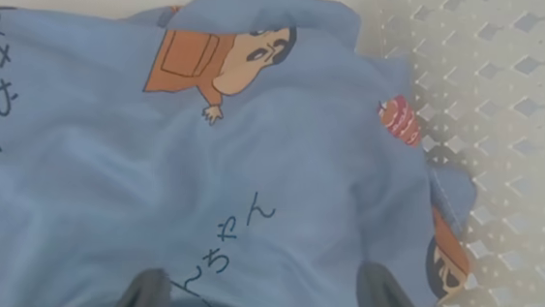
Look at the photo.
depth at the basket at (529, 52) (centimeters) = 13.7
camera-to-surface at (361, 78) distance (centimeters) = 15.9
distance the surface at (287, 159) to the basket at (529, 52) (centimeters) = 7.6
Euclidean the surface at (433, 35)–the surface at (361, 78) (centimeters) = 3.5
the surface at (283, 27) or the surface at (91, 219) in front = surface at (91, 219)
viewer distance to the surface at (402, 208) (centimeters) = 15.9
